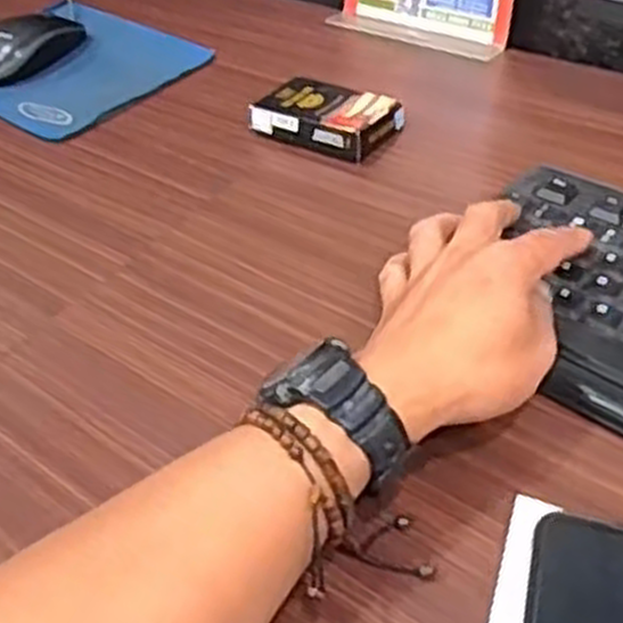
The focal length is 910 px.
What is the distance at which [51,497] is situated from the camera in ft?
1.370

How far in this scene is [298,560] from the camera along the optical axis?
0.349 m

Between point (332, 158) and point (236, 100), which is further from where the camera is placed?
point (236, 100)

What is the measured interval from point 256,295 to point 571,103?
29.9 cm

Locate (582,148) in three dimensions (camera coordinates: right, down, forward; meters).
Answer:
(0.181, -0.112, 0.641)

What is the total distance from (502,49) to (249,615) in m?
0.537

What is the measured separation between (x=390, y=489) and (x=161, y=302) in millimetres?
175

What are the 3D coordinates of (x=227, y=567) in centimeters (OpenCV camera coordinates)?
(-3.1, 9.0, 33.2)

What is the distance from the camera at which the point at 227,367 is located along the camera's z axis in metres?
0.490

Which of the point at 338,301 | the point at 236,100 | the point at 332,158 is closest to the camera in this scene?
the point at 338,301

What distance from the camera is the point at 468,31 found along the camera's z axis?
2.449 ft

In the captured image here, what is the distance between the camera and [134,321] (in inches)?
19.85

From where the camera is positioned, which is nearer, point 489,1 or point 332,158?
point 332,158

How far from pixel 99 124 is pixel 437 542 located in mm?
419

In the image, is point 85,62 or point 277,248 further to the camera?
point 85,62

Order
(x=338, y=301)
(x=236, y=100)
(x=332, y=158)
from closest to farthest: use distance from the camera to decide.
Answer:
(x=338, y=301) < (x=332, y=158) < (x=236, y=100)

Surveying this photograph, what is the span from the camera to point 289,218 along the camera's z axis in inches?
23.29

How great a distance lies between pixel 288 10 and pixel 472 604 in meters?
0.624

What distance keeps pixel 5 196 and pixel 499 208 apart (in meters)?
0.337

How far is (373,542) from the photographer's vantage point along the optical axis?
40.2 cm

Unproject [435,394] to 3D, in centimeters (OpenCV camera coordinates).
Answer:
(4.9, 3.3, 38.6)

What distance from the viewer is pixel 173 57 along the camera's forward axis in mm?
751

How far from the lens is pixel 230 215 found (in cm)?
59.1
